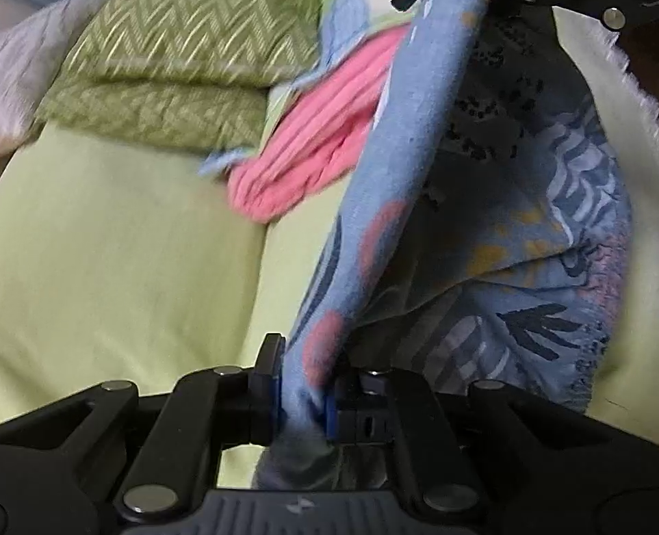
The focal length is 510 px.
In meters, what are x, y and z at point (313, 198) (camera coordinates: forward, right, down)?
(0.730, -0.023, -0.100)

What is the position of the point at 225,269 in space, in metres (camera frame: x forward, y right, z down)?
(0.743, -0.153, 0.003)

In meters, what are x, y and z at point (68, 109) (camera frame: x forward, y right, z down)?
(0.687, -0.404, -0.242)

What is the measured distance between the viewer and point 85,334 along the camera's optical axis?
23.36 inches

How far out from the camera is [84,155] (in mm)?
693

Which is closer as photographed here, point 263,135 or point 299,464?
point 299,464

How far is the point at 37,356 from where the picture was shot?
0.549 metres

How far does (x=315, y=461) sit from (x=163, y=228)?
647mm

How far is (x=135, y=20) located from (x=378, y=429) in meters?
0.725

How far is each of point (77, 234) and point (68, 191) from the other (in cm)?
7.3

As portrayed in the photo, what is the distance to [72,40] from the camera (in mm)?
751

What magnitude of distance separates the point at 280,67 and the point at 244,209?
0.234 meters

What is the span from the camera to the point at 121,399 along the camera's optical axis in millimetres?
88

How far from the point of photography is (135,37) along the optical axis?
640 mm

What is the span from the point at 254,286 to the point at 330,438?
2.210 ft

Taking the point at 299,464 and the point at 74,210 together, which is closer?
the point at 299,464

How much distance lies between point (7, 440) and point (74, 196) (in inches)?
26.54

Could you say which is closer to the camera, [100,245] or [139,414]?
[139,414]

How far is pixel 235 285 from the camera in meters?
0.744

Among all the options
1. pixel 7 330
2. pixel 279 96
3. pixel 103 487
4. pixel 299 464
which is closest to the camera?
pixel 103 487

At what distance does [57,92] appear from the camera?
0.688m

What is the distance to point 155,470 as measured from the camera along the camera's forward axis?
0.219ft

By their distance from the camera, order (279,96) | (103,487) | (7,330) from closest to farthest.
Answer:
1. (103,487)
2. (7,330)
3. (279,96)
